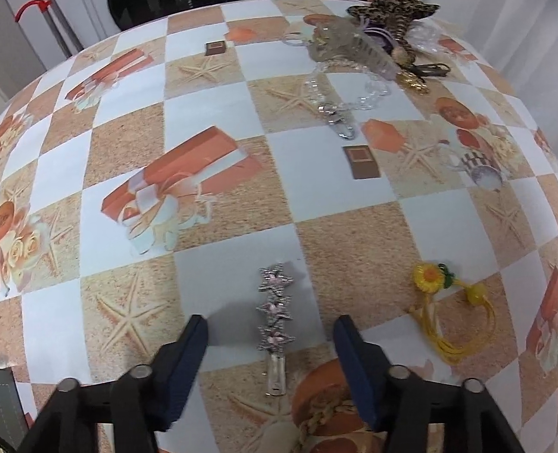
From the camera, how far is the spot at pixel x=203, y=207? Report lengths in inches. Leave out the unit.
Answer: 5.6
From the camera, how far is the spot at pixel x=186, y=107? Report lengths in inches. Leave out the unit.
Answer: 6.9
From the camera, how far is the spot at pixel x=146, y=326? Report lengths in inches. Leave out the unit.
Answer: 4.6
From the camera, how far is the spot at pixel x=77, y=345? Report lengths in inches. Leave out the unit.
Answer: 4.3
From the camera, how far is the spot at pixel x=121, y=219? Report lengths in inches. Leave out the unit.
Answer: 5.5
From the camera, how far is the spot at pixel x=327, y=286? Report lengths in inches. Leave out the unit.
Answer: 5.1
